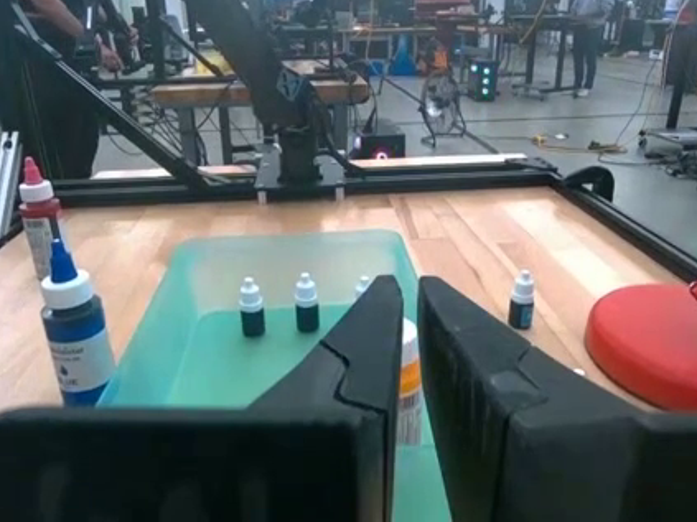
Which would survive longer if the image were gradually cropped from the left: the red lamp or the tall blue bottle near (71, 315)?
The red lamp.
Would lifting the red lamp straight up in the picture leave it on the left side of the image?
No.
